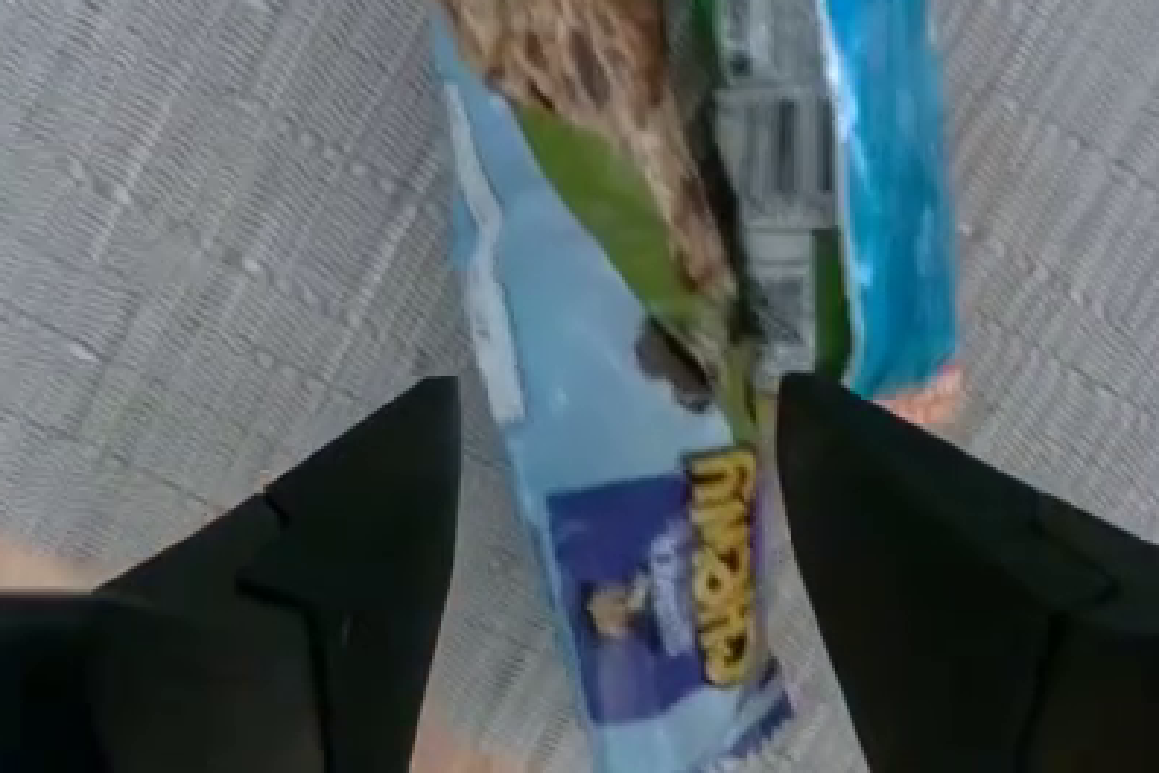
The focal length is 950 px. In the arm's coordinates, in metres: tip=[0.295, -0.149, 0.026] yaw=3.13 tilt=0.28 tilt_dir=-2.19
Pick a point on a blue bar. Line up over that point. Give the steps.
Blue bar: at (579, 310)
Going straight down, the gripper lands at: (596, 384)
Error right in the image ≈ -0.002 m
Error up in the image ≈ 0.010 m
Image right, in the arm's axes = (cos(yaw), sin(yaw)) = (cos(3.13), sin(3.13)) = (-1.000, 0.012)
Image up, in the arm's axes = (-sin(yaw), cos(yaw)) = (-0.012, -1.000)
Move = error right * image right + error up * image up = -0.002 * (-1.000, 0.012) + 0.010 * (-0.012, -1.000) = (0.002, -0.010) m
Target = tip + move = (0.295, -0.149) + (0.002, -0.010) = (0.297, -0.159) m
Length of the move = sqrt(0.002^2 + (-0.010)^2) = 0.010 m
Already lined up (within 0.02 m)? 0.010 < 0.02, so yes
